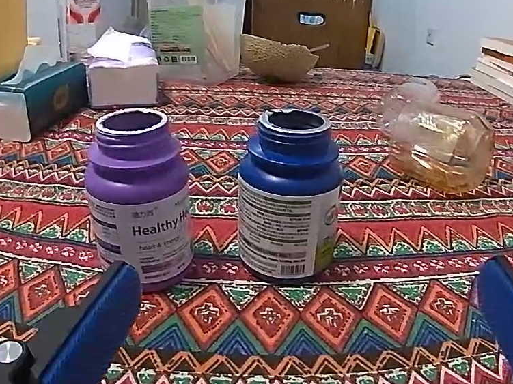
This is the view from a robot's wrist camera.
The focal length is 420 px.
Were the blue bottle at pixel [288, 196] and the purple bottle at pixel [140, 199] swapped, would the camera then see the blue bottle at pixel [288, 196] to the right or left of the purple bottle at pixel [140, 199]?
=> left
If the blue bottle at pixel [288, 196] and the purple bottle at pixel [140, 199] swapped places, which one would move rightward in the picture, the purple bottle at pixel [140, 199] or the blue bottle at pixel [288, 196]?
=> the purple bottle
